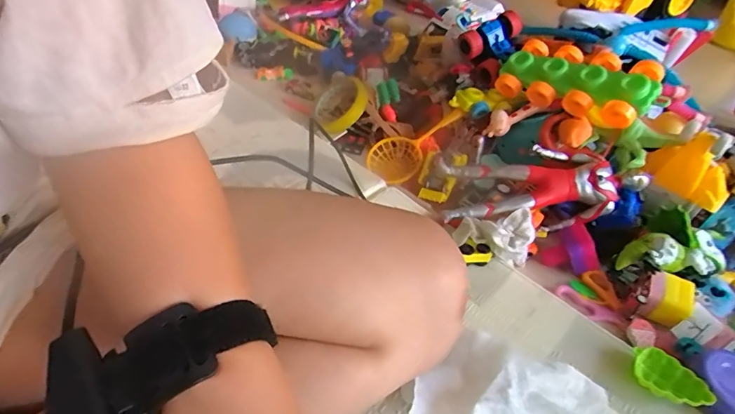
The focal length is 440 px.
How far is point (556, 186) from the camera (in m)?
0.506
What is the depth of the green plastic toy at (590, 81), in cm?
56.2
